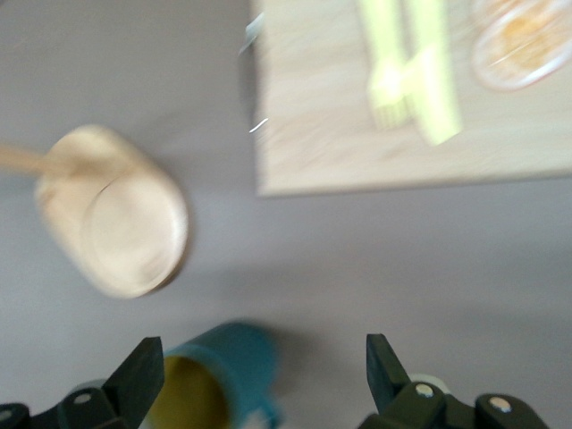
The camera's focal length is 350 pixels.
- Depth of pixel 471,122 from the viewer in cm?
= 27.8
- Which is more close to camera, pixel 209,223 or pixel 442,117?
= pixel 442,117
- Give the depth of pixel 304,273 relative to the camera. [cm]
= 32.2
- pixel 196,84 vs pixel 339,350, which is further away
= pixel 196,84
- How far into the scene is pixel 140,331, counting from the camera in cm?
= 37.3
- I want to know how far pixel 140,331 is from pixel 471,122. [cm]
= 38.0
